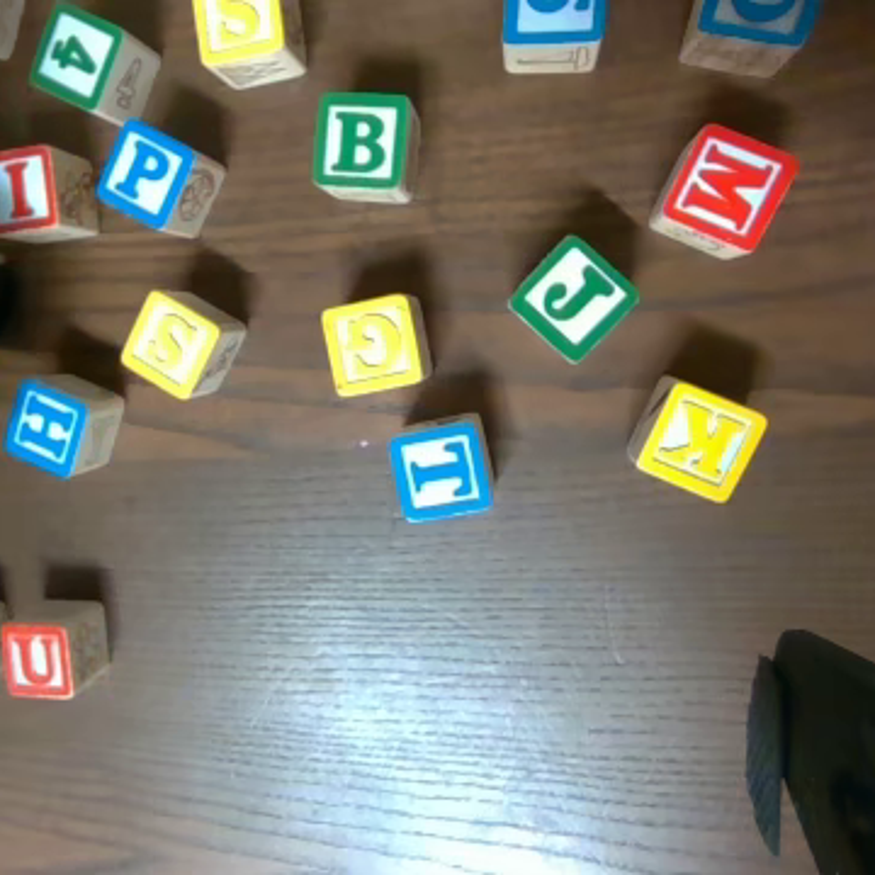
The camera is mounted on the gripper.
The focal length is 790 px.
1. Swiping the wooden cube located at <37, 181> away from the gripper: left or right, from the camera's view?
left
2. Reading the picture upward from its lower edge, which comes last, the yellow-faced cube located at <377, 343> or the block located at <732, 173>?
the block
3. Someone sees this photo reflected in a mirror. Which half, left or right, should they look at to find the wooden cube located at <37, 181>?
right
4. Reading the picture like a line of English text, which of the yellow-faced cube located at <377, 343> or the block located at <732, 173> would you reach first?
the yellow-faced cube
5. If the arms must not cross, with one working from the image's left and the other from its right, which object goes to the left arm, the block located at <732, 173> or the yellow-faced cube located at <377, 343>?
the yellow-faced cube
